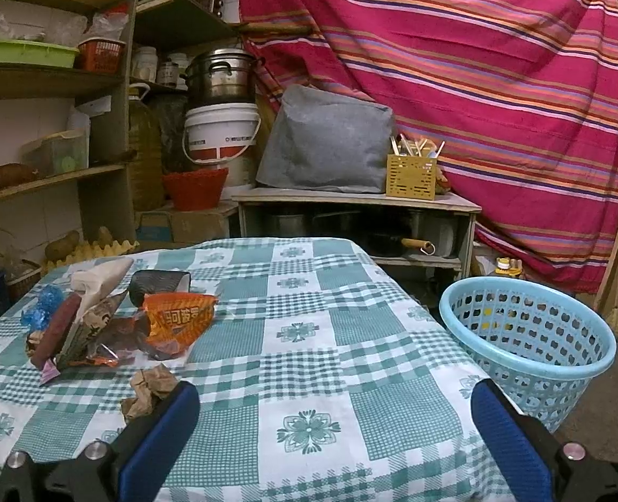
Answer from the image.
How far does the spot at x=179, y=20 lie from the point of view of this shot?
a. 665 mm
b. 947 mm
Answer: b
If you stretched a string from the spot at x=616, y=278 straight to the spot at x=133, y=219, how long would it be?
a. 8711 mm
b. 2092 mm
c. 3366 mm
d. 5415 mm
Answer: b
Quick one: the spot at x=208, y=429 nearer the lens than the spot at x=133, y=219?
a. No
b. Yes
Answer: b
